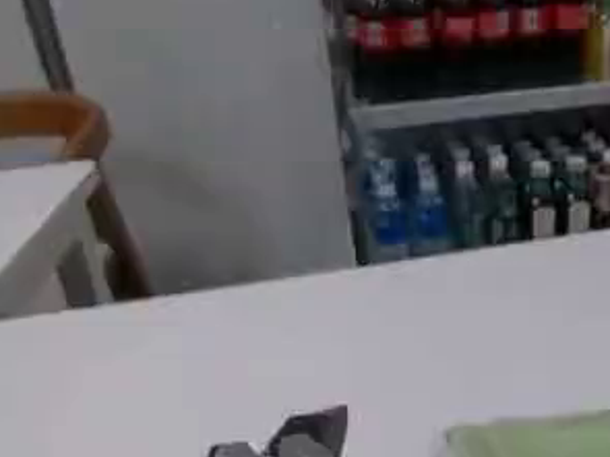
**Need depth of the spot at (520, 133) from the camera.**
~141.4 cm

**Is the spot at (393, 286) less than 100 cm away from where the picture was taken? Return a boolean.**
true

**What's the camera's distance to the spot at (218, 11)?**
~170.6 cm

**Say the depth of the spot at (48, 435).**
~40.5 cm

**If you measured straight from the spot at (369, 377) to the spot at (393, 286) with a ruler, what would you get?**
~10.4 cm

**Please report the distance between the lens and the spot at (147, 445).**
~38.0 cm

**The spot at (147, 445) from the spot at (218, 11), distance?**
~147.1 cm

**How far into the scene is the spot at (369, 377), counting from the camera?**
~39.8 cm

